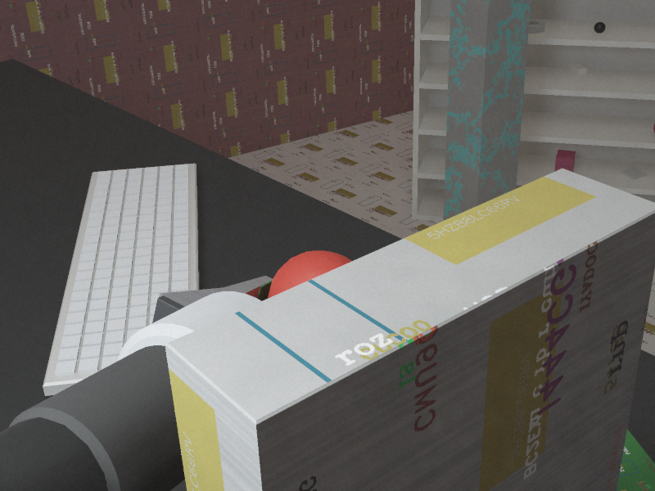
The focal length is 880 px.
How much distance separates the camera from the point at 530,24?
239.4cm

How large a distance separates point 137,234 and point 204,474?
0.67m

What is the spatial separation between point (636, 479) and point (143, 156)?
2.693 ft

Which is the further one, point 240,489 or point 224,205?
point 224,205

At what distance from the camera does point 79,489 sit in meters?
0.32

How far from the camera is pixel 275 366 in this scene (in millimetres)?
278

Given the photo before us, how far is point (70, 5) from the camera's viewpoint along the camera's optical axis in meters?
2.62

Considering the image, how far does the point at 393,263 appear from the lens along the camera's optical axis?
33.1 cm

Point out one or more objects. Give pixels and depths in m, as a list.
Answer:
- keyboard (124, 265): 0.894 m

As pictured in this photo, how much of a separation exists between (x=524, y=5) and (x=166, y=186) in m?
1.19

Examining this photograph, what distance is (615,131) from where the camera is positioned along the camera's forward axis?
8.067ft

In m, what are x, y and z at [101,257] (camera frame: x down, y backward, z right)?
(0.012, -0.910, -0.232)

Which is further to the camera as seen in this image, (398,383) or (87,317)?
(87,317)

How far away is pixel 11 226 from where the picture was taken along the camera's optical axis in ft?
3.33

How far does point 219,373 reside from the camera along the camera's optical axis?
276mm

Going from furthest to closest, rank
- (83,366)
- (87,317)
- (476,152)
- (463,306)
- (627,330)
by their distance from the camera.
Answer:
(476,152) → (87,317) → (83,366) → (627,330) → (463,306)

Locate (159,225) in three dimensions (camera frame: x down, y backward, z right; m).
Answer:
(-0.022, -0.968, -0.184)

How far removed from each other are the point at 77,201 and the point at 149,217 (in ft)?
0.43
